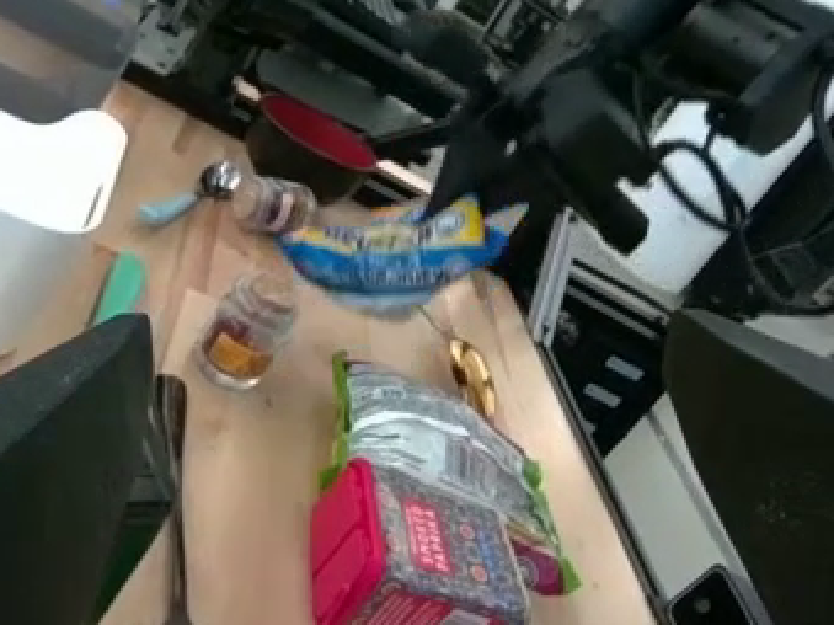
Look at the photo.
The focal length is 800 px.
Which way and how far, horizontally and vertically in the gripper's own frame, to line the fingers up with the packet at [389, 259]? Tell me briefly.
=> Move the gripper 1.8 cm right and 13.1 cm down.
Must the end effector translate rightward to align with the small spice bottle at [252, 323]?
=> no
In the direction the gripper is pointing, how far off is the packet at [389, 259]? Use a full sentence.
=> The forward distance from the fingertips along the gripper's pointing direction to the packet at [389, 259] is 32.4 cm.
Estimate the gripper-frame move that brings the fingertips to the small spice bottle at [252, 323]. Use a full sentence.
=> Move the gripper 5.7 cm left, 14.8 cm down and 27.8 cm forward.
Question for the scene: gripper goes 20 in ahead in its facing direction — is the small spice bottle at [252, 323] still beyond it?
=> no
